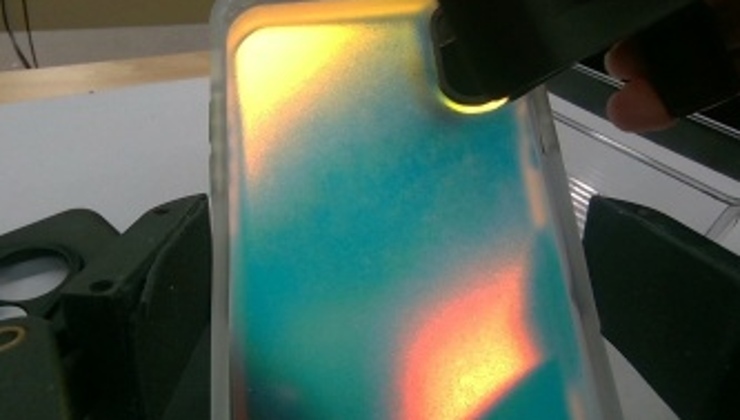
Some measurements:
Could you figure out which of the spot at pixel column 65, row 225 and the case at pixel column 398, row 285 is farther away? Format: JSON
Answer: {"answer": "spot at pixel column 65, row 225"}
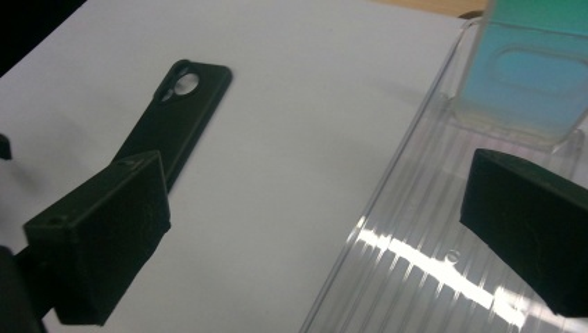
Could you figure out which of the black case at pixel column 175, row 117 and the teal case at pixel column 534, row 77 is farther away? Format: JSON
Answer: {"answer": "black case"}
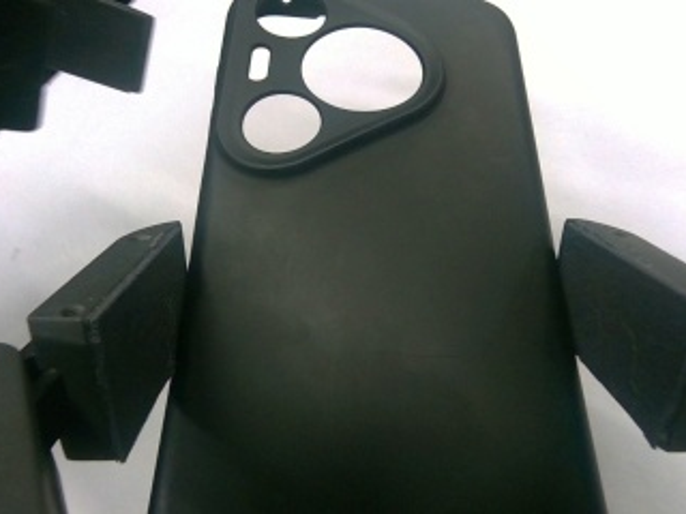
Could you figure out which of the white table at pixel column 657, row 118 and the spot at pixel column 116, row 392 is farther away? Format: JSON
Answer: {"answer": "white table at pixel column 657, row 118"}
